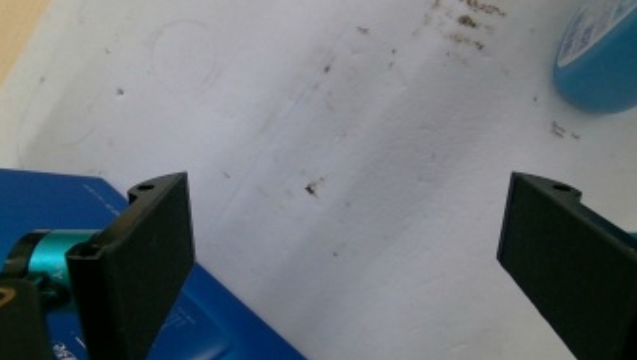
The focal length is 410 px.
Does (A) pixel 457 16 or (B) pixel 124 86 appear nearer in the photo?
(A) pixel 457 16

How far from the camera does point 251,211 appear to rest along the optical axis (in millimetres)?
266

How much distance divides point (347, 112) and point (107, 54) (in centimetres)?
18.1

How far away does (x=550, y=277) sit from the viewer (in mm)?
89

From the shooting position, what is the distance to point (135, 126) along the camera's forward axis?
0.939 ft

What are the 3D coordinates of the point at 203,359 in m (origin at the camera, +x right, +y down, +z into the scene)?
(-0.054, 0.084, 0.189)

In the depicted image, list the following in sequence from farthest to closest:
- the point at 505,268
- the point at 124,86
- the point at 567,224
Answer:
the point at 124,86
the point at 505,268
the point at 567,224

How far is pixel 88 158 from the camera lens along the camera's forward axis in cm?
29.3

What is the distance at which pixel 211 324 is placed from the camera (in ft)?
0.712

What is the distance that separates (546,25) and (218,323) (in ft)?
0.814

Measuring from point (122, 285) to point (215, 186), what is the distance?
0.668 feet

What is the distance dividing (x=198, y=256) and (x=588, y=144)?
0.243 m

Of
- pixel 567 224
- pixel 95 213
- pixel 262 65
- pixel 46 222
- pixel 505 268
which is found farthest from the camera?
pixel 262 65

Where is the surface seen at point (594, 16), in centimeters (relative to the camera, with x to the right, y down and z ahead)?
(12.8, -7.6, 19.4)

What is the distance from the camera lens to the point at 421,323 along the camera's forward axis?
0.791 feet

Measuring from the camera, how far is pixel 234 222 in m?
0.268

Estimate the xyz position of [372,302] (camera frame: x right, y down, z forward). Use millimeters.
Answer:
(32, 74, 247)

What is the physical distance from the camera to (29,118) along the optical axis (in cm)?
30.6

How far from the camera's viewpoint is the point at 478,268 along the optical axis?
23.6 centimetres

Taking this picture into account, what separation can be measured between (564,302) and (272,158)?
0.201 metres

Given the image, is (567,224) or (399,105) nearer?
(567,224)

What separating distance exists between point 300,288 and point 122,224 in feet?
0.624
